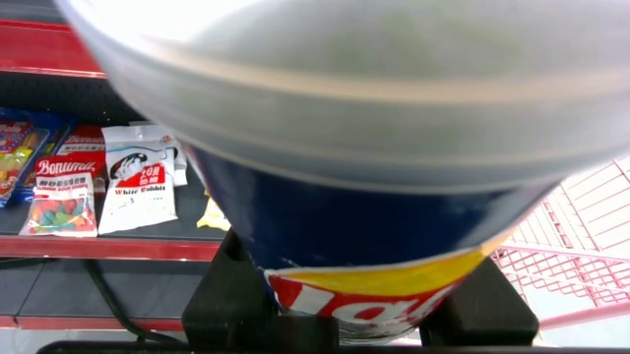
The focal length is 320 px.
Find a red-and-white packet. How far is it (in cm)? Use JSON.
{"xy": [62, 215], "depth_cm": 60.2}
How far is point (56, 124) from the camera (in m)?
0.705
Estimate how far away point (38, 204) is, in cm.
60.7
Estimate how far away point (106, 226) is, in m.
0.607
